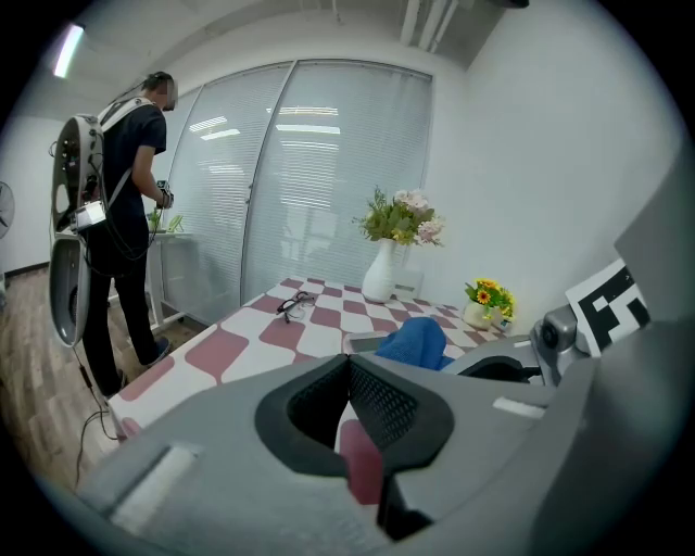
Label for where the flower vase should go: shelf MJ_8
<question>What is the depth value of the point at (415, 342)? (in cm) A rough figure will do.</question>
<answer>15 cm</answer>
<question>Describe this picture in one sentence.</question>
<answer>A gripper reaches over a table with a checked covering, flowers, glasses and a blue cloth-like item, while a person wearing a large backpack device stands to the left.</answer>
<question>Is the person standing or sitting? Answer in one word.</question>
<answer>Standing</answer>
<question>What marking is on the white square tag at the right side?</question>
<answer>A black blocky marker pattern</answer>
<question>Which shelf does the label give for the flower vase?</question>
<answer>Shelf MJ_8</answer>
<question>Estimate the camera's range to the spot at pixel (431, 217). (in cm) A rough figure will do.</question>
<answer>37 cm</answer>
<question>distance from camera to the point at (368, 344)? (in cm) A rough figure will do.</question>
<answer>24 cm</answer>
